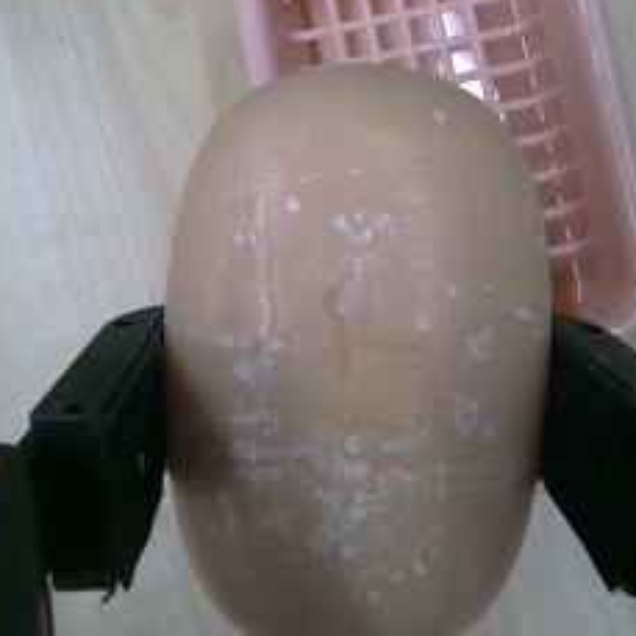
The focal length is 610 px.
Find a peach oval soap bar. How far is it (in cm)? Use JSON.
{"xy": [359, 293], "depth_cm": 6.9}
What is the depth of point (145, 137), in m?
0.175
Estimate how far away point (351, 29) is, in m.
0.153
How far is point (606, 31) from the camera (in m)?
0.140
